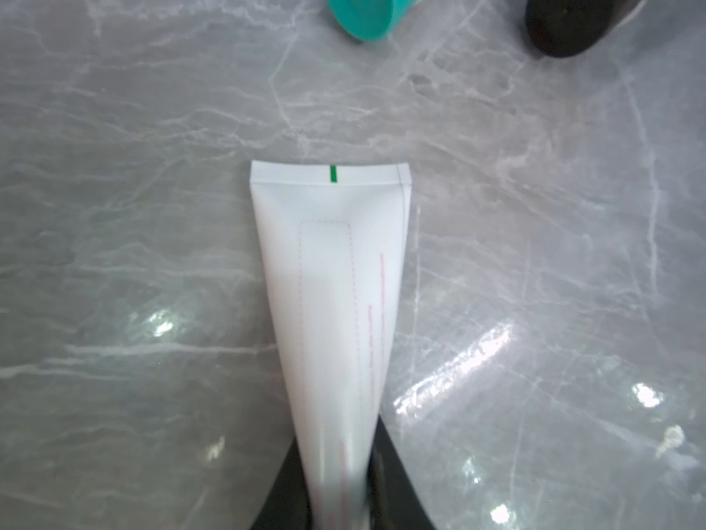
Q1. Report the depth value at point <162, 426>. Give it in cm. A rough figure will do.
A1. Roughly 9cm.

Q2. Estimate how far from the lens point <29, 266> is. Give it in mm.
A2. Close to 89mm.

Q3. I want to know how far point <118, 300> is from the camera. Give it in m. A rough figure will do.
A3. Maybe 0.09m.

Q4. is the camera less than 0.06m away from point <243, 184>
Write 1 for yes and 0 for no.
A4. 0

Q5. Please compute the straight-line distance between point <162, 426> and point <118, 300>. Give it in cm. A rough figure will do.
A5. Estimated: 4cm.

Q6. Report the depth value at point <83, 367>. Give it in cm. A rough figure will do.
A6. Somewhere near 9cm.

